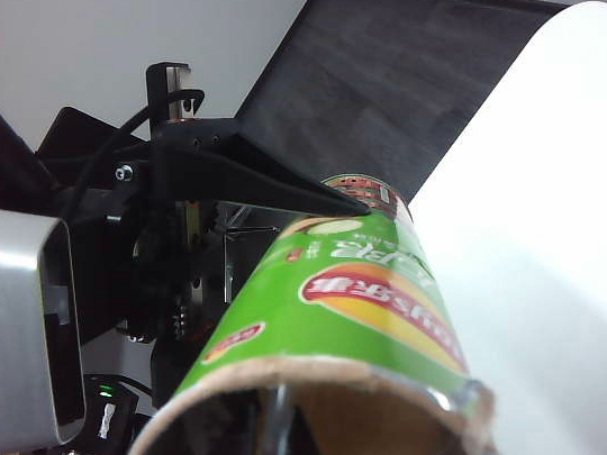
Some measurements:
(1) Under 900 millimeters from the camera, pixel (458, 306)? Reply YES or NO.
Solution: YES
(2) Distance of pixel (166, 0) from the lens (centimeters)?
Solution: Somewhere near 273.9 centimeters.
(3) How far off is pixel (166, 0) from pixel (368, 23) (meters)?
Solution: I get 1.081 meters.
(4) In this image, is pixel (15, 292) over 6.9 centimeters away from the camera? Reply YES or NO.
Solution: YES
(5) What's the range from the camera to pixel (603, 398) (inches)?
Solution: Pixel (603, 398) sits about 13.1 inches away.
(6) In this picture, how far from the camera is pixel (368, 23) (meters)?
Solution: Roughly 2.655 meters from the viewpoint.
